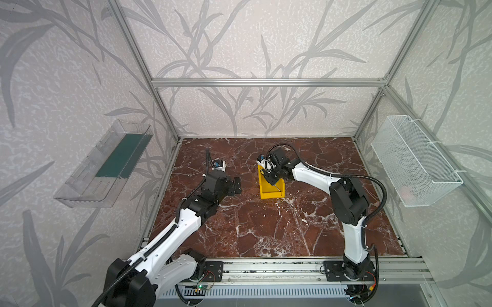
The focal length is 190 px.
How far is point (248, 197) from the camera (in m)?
0.967
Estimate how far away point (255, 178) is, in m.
1.042
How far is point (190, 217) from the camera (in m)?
0.525
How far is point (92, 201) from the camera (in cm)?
54.1
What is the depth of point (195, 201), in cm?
57.5
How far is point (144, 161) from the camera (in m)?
0.957
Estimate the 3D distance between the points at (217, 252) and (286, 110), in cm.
82.9
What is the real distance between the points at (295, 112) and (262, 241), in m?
0.741
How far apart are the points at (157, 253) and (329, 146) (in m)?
1.053
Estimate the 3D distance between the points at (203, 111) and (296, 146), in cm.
60.7
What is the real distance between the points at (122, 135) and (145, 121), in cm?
18.7
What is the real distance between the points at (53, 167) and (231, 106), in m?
0.776
